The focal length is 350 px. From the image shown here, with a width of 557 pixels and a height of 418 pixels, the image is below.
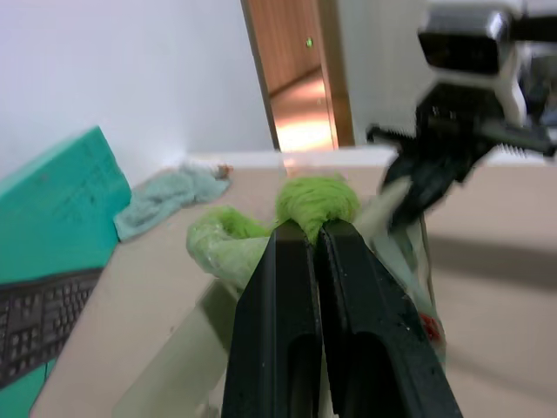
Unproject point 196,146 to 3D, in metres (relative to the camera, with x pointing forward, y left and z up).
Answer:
(0.859, 0.210, 0.153)

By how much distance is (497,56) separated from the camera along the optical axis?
16.7 centimetres

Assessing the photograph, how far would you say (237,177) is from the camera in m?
0.665

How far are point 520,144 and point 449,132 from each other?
3.8 centimetres

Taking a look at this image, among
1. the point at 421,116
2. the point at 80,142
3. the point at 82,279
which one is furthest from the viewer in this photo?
the point at 80,142

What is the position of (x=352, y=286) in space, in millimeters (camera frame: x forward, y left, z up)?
(65, -14, -15)

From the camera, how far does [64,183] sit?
422 mm

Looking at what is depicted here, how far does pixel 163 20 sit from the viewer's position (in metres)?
0.762

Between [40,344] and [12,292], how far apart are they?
0.056 m

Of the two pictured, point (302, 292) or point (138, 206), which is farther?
point (138, 206)

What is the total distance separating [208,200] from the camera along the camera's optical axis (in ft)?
1.896

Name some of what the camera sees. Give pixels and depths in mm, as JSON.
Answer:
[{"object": "keychain", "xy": [315, 198], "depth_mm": 91}]

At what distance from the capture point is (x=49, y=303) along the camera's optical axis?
0.337 m

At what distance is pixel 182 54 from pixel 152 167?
285mm

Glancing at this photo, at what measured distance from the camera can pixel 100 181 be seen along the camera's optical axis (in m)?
0.513

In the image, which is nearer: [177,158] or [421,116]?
[421,116]

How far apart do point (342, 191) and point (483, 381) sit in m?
0.226

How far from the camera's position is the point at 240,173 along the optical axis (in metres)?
0.676
